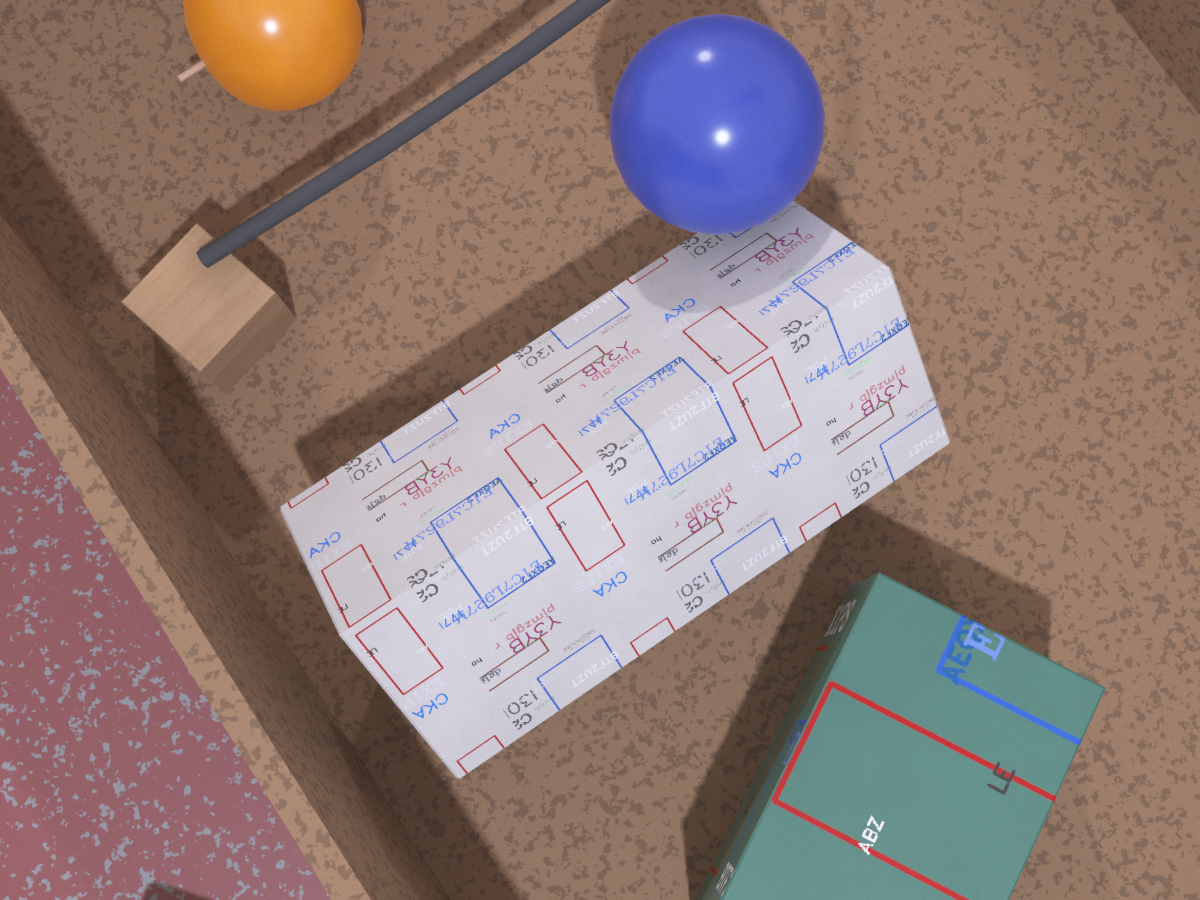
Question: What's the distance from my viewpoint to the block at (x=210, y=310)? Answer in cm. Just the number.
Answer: 50.6

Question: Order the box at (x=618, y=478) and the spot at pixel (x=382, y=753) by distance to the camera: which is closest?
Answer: box at (x=618, y=478)

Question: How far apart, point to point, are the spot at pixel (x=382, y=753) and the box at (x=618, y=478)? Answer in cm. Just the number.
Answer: 14.9

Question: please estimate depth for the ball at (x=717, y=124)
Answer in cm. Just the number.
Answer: 43.5

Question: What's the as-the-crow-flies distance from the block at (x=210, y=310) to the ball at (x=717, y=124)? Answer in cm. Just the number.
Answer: 18.6

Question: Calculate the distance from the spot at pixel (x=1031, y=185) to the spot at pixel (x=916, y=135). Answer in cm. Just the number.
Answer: 4.6

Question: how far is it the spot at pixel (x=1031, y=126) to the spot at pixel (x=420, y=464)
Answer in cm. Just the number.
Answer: 26.5

